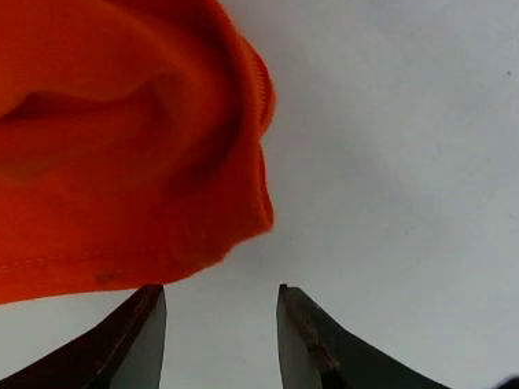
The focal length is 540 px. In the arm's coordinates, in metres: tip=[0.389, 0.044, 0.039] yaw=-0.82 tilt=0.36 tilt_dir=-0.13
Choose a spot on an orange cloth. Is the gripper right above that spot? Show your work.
Orange cloth: at (26, 113)
Going straight down, the gripper lands at: (207, 269)
Gap right in the picture ~ -0.040 m
Gap up in the picture ~ 0.054 m
Picture right, in the arm's axes = (cos(yaw), sin(yaw)) = (cos(-0.82), sin(-0.82)) = (0.682, -0.731)
Picture up, in the arm's axes = (-sin(yaw), cos(yaw)) = (0.731, 0.682)
Move = gap right * picture right + gap up * picture up = -0.040 * (0.682, -0.731) + 0.054 * (0.731, 0.682) = (0.012, 0.066) m
New position = tip + move = (0.389, 0.044) + (0.012, 0.066) = (0.401, 0.110) m
Length of the move = sqrt(0.012**2 + 0.066**2) = 0.067 m
Lined up (within 0.02 m)? 0.067 >= 0.02, so no
